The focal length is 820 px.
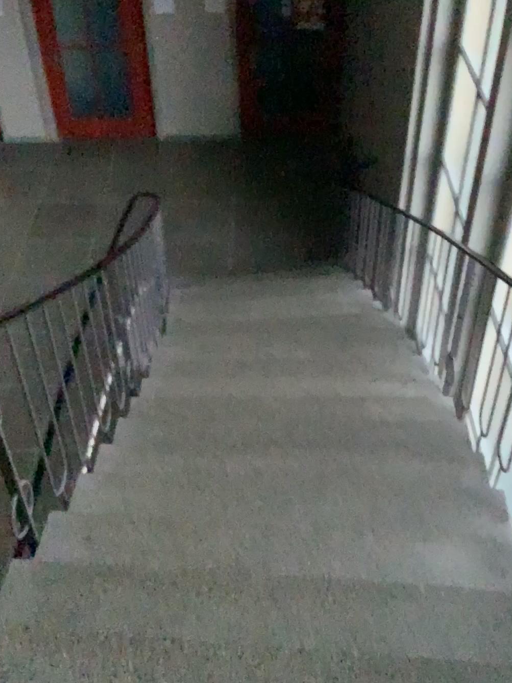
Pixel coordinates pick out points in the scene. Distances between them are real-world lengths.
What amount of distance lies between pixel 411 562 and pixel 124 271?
7.45ft

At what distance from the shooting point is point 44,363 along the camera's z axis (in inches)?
111

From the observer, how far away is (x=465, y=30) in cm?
473

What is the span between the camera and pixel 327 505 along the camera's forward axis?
2975 mm

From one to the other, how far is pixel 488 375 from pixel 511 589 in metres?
2.21

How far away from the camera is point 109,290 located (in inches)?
151

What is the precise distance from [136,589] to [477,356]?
287cm

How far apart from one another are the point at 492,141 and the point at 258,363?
5.72 ft

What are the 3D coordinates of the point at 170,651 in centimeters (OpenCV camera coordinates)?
(-22, 79, 212)

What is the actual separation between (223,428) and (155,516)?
0.90 meters

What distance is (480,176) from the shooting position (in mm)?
4352

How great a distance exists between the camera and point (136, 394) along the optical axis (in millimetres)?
4117

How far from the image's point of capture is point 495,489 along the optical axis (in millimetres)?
3263

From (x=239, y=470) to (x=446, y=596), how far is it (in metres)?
1.09

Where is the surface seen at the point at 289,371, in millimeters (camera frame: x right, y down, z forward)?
(183, 164, 4528)

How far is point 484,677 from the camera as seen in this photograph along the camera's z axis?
6.70 ft

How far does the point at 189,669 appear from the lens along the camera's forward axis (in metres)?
2.05

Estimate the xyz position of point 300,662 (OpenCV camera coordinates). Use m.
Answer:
(0.11, 0.81, 2.09)
